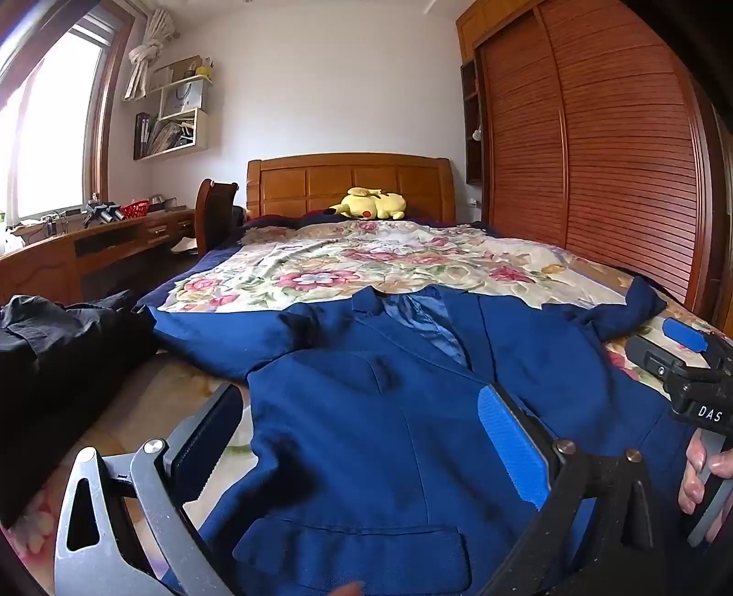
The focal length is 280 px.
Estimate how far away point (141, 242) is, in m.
1.125
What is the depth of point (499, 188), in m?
1.441
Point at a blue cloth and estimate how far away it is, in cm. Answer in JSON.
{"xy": [380, 481], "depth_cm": 16.5}
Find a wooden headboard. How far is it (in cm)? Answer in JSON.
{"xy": [291, 187], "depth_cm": 170.2}
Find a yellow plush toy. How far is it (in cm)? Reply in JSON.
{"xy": [362, 203], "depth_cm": 158.7}
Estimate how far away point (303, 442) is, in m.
0.208
